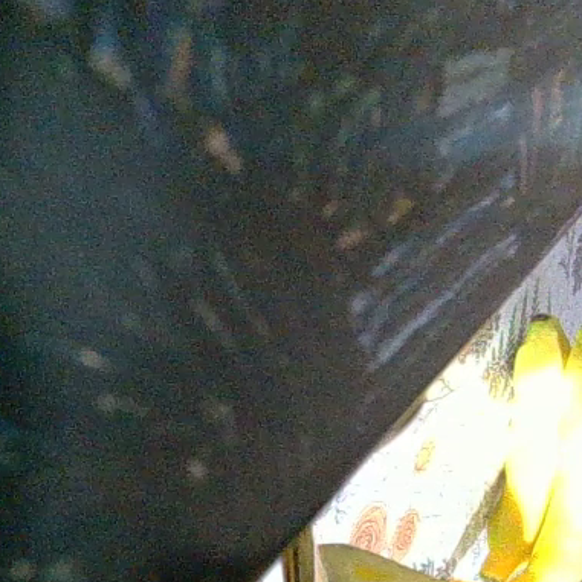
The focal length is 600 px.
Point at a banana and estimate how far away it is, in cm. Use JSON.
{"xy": [539, 361], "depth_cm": 32.7}
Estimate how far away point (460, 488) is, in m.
0.325
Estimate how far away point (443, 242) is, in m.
0.070
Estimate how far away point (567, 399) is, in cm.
31.9
